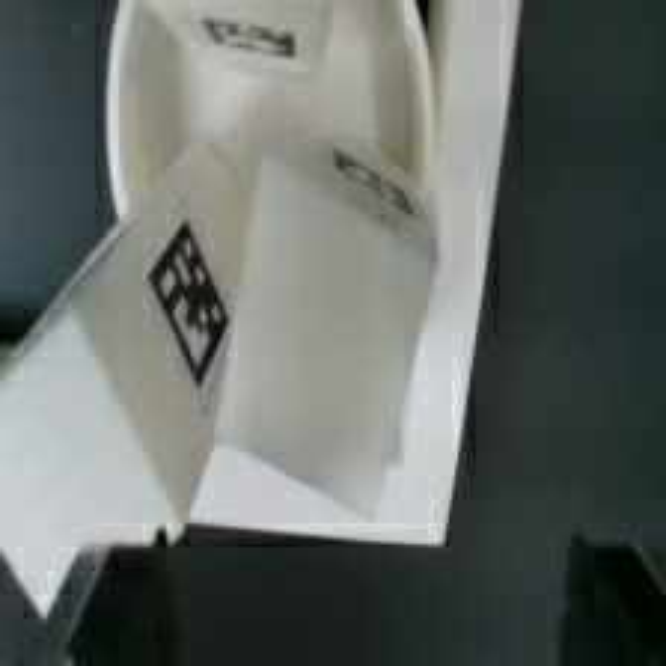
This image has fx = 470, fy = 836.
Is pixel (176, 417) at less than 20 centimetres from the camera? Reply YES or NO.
YES
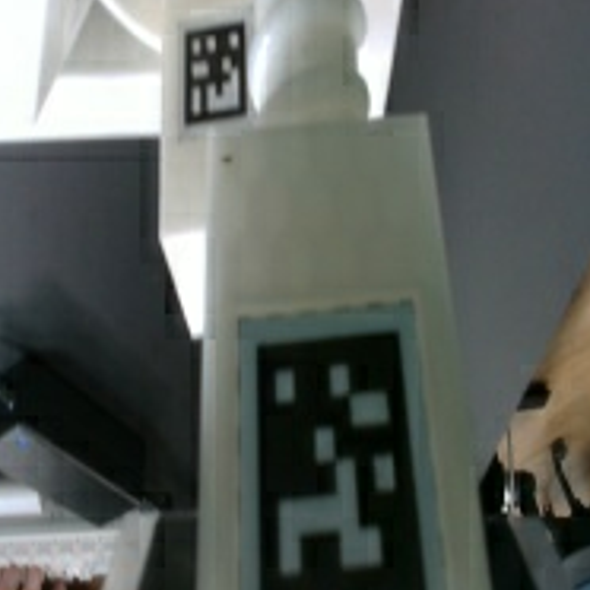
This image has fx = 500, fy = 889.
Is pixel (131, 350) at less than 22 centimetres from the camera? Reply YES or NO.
NO
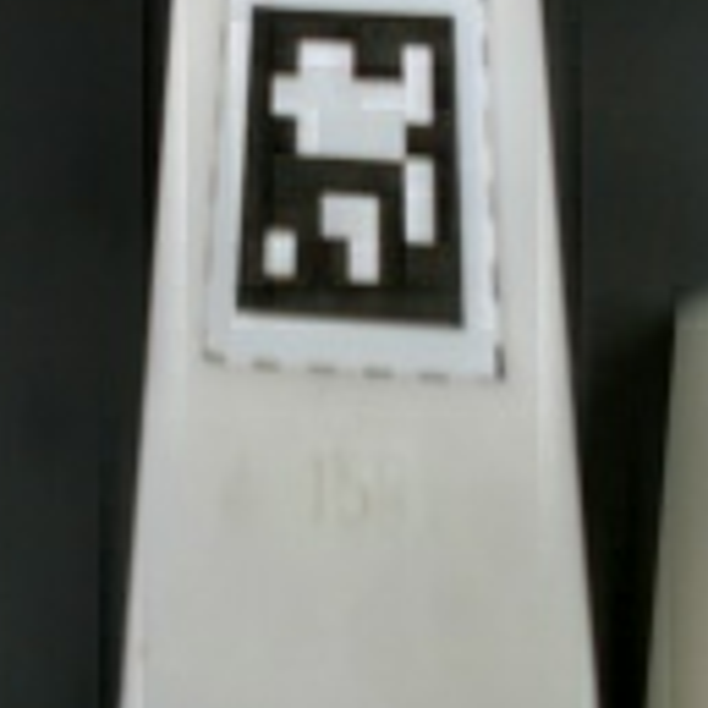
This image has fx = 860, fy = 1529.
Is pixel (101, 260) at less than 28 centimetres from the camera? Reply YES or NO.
YES
